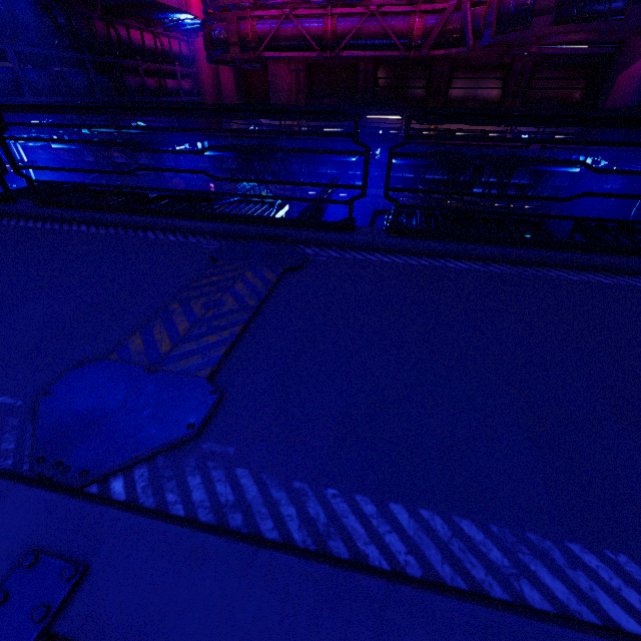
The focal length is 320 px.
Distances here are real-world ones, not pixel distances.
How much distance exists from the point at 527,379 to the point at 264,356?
180 cm

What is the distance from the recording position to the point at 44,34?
17.9 meters

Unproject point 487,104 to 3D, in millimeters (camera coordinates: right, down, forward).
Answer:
(11544, -14942, 22188)

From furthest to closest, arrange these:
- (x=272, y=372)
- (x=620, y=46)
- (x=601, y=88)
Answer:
(x=601, y=88) > (x=620, y=46) > (x=272, y=372)

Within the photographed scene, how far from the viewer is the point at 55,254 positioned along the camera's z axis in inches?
147

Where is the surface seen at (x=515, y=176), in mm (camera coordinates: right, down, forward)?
(8614, -6355, 14172)

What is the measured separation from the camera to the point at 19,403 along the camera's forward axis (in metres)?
1.94

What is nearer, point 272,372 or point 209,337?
point 272,372

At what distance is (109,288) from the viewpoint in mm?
3086

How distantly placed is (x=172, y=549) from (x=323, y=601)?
0.58m

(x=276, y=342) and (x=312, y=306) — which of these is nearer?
(x=276, y=342)

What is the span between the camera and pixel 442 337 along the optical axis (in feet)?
8.27

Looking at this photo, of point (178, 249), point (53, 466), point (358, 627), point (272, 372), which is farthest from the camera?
point (178, 249)

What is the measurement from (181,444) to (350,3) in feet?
90.7

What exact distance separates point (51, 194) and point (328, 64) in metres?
23.2

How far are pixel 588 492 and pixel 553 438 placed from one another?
297 millimetres

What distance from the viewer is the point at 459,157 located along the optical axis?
3402 mm

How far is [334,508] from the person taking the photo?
1461mm

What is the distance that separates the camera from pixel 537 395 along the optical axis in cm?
203

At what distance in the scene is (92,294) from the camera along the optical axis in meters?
2.99

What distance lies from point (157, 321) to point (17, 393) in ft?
3.10

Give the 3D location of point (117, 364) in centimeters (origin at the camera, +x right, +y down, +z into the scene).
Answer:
(-138, 30, 218)

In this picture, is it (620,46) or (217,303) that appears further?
(620,46)
